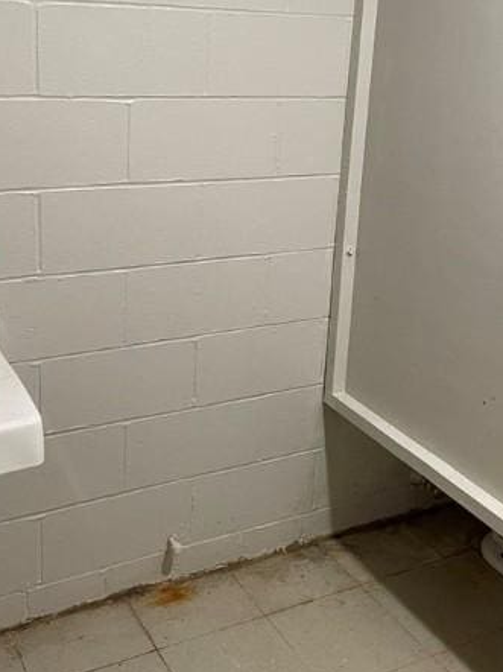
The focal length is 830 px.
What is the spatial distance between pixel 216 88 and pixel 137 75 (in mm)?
191

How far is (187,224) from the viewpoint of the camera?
1905 millimetres

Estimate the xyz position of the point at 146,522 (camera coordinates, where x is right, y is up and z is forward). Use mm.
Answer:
(-265, -464, 2155)

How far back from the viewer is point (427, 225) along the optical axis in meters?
1.86

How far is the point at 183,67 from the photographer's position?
1.76 meters

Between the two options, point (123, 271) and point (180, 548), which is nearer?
point (123, 271)

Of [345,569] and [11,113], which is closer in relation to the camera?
[11,113]

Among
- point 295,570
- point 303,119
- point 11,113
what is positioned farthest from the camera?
point 295,570

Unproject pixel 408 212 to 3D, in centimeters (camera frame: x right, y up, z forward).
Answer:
(36, 29, 191)

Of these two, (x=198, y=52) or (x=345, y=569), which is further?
(x=345, y=569)

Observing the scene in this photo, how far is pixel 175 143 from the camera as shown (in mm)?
1818

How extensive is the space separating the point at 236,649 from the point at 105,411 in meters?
0.64

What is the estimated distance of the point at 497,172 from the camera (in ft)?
5.40

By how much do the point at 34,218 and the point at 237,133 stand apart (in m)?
0.50

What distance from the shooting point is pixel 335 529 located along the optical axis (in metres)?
2.47

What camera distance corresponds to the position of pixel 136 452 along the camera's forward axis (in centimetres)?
207

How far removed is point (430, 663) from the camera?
6.71 ft

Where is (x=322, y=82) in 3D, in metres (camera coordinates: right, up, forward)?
(0.17, 0.61, 1.94)

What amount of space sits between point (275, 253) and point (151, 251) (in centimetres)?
33

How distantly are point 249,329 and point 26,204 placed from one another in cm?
66

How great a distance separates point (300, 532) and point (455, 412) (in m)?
0.73

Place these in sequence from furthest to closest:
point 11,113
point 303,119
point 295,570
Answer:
1. point 295,570
2. point 303,119
3. point 11,113

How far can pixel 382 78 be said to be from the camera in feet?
6.27
